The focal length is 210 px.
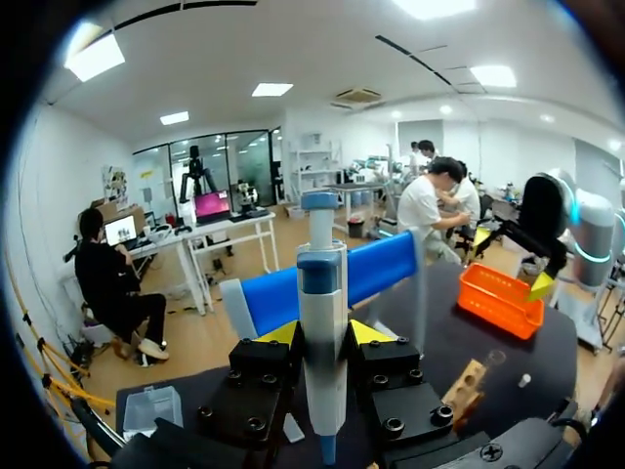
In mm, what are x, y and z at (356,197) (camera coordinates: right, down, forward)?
(910, -1207, 5291)

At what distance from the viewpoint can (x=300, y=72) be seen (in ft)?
7.508

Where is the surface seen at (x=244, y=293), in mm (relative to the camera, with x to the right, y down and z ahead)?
(-76, 48, 188)

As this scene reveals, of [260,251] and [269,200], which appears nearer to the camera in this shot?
[260,251]

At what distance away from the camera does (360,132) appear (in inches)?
204.92

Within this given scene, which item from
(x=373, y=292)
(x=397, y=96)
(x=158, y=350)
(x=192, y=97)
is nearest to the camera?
(x=373, y=292)

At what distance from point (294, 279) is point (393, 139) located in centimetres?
701.9

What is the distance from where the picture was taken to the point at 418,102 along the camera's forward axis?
121.47 inches

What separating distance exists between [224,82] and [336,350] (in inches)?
139.80

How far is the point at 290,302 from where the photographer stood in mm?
211

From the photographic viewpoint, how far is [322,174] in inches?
190.66

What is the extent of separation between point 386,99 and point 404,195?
11.429ft

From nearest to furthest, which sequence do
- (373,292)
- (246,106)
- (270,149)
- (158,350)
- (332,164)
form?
(373,292) < (158,350) < (246,106) < (332,164) < (270,149)

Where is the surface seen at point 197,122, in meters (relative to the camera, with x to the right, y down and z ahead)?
(-3.058, -2.985, 3.771)

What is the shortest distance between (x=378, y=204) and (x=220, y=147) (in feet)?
14.703

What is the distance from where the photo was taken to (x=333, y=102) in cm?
384.6

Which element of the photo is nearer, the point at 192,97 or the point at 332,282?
the point at 332,282

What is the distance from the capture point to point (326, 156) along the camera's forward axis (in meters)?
4.889

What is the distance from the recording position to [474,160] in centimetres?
378.5

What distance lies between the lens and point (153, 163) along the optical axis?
370.2 cm

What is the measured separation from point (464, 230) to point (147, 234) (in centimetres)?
309.4

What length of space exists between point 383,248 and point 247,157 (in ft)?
19.224

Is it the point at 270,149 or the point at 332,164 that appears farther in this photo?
the point at 270,149
